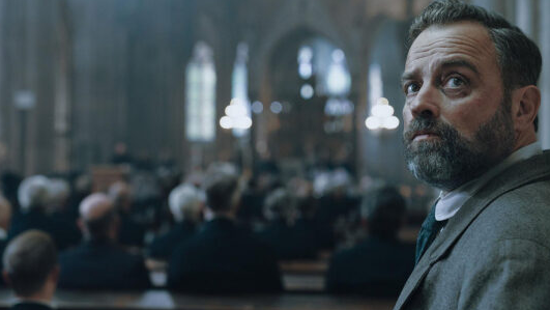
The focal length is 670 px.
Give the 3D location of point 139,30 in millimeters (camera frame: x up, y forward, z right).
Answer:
(3951, 21263, -4313)

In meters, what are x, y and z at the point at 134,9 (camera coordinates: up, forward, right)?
(4.55, 20.98, -4.42)

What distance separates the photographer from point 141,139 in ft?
70.1

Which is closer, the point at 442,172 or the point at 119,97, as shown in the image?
the point at 442,172

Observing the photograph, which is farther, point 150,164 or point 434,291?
point 150,164

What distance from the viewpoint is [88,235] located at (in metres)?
4.66

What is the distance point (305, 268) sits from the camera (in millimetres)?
5666

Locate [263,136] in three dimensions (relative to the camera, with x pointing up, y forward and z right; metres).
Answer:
(0.74, 26.67, -0.45)

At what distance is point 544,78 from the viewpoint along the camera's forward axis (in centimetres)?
614

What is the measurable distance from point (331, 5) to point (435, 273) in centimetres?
2594

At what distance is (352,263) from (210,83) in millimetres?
28538

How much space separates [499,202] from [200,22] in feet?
99.1

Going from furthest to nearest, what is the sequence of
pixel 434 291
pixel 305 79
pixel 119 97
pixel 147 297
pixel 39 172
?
pixel 305 79
pixel 119 97
pixel 39 172
pixel 147 297
pixel 434 291

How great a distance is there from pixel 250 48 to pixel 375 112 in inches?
254

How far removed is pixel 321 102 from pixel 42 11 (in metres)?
11.8

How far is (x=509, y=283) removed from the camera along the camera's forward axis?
1273 millimetres

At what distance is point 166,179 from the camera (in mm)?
11266

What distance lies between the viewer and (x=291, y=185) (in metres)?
12.0

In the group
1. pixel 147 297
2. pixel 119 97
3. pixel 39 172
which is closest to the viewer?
pixel 147 297

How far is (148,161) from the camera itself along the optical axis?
56.9 feet

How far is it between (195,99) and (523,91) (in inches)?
1226

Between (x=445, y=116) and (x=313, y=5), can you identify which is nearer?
(x=445, y=116)

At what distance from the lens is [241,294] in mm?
4201
